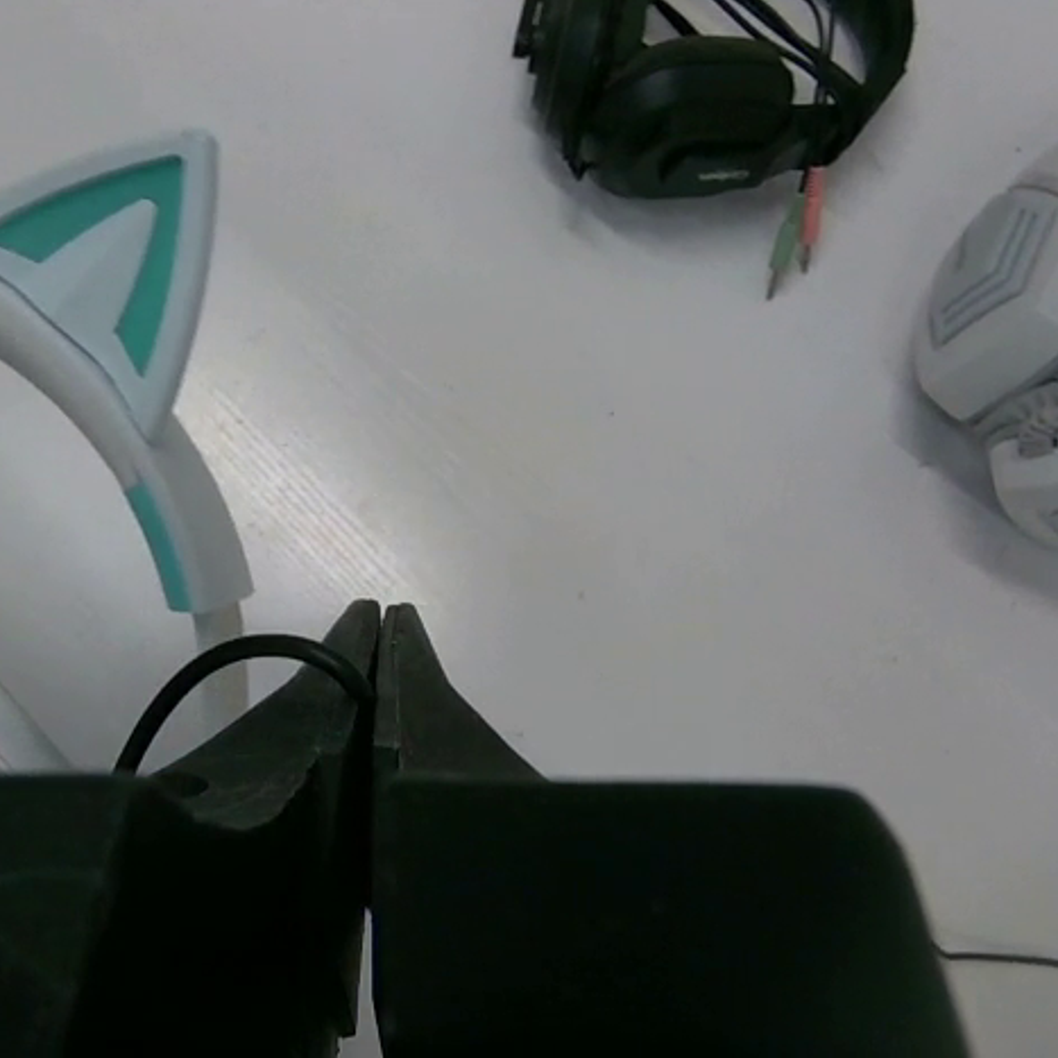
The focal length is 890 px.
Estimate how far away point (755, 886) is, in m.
0.031
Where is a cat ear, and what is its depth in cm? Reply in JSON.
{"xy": [103, 241], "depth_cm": 14.9}
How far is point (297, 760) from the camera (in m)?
0.082
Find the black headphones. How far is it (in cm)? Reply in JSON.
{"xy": [692, 116], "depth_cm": 35.8}
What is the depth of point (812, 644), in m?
0.363
